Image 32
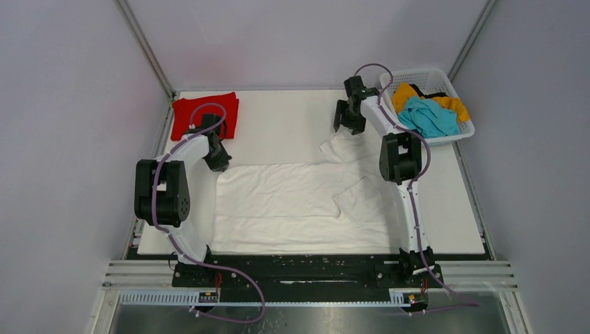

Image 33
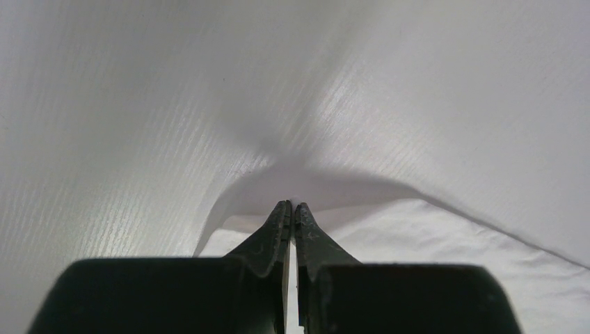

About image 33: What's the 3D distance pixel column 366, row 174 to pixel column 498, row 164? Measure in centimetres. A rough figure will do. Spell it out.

Eight centimetres

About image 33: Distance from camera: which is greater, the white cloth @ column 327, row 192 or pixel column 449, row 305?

The white cloth @ column 327, row 192

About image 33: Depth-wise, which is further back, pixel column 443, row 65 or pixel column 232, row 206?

Pixel column 232, row 206

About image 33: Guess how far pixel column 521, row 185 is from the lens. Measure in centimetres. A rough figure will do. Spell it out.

Nineteen centimetres

